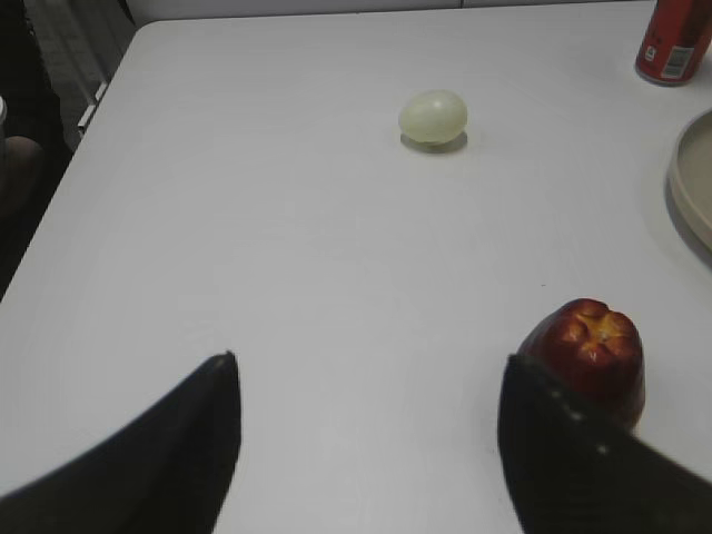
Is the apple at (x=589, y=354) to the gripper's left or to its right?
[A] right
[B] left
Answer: [A] right
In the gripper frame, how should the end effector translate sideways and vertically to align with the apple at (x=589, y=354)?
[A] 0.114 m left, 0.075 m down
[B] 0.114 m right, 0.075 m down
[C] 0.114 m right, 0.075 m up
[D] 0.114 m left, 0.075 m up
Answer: [B] 0.114 m right, 0.075 m down
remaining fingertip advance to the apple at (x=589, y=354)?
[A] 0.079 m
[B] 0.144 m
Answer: [B] 0.144 m
